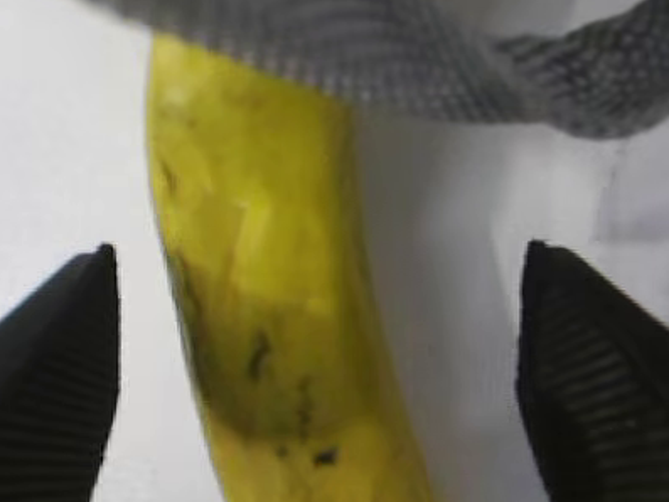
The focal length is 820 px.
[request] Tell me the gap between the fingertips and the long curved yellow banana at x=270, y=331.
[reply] Roughly 0.8 cm
